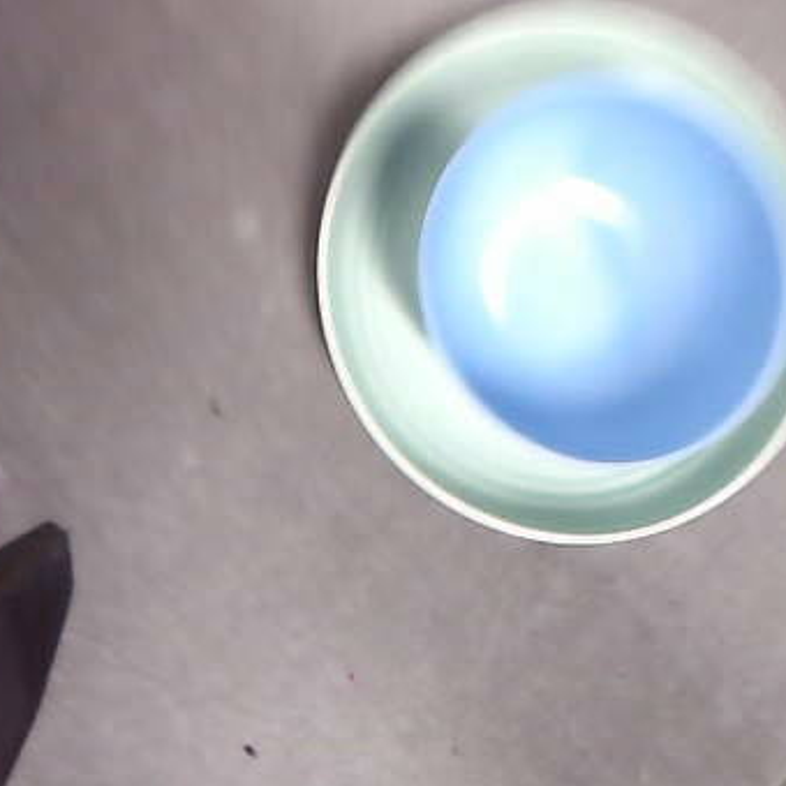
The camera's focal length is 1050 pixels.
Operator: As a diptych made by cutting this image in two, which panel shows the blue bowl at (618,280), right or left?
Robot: right
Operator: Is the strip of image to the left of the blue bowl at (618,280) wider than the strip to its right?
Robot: yes
